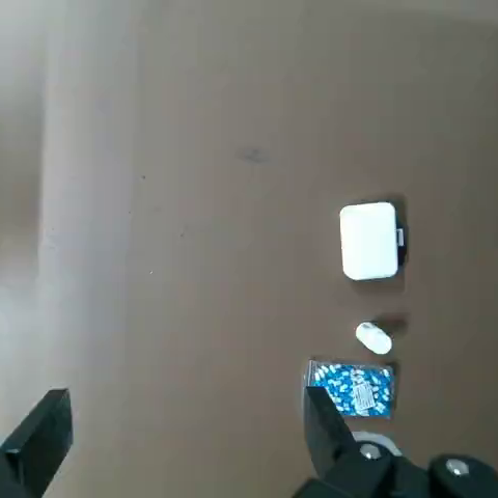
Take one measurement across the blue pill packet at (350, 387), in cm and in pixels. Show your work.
Real size ≈ 8.2 cm
Edge pixels: (348, 416), (352, 364)
Size in the image = √((352 - 348)² + (416 - 364)²) = 52 px
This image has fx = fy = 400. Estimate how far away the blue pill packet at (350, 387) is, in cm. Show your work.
Distance from the camera = focal length · real size / size in the image = 400 · 8.2 / 52 = 63.1 cm
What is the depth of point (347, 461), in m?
0.093
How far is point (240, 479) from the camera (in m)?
0.646
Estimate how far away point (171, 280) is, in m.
0.606
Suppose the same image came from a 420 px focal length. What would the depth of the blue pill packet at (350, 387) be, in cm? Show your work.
Distance from the camera = focal length · real size / size in the image = 420 · 8.2 / 52 = 66.2 cm
